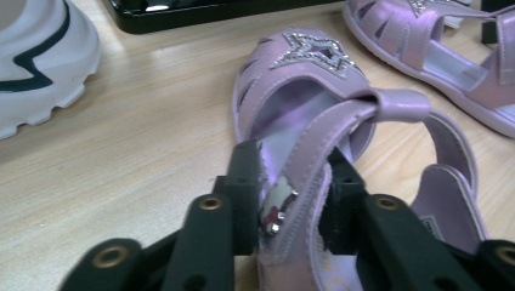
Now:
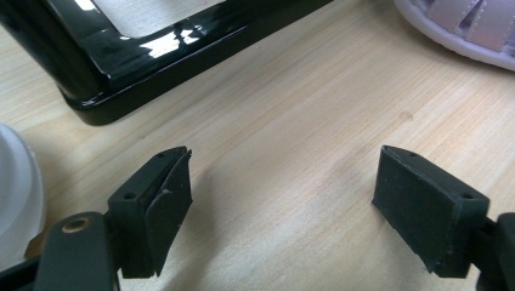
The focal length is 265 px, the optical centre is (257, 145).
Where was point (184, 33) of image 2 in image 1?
out of view
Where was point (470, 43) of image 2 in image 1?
[380, 47]
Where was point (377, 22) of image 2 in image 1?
[331, 27]
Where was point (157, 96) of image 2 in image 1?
[176, 27]
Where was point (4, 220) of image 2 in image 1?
[82, 51]
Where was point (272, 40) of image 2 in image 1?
[261, 17]
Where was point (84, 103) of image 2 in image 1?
[125, 11]
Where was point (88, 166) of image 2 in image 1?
[121, 54]
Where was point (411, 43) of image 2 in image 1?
[349, 43]
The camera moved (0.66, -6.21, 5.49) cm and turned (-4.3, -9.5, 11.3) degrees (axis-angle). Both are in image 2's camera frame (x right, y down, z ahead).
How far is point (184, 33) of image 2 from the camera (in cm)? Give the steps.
In image 1: out of view, so can't triangulate
Depth ≈ 13.5 cm
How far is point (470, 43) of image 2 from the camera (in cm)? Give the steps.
In image 1: (380, 47)
Lens distortion: small
Without the rotation = (380, 47) rotated by (4.3, 9.5, -11.3) degrees = (416, -17)
Disparity in y = -17 − 43 = -60 px
Pixels from centre = -17 − 145 = -162 px
Depth = (focal length × move down − pixels from centre × move ahead) / disparity = (265 × (-6.21) − (-162) × 5.49) / (-60) = (-1645.65 − (-889.38)) / (-60) = -756.27 / (-60) = 12.6 cm
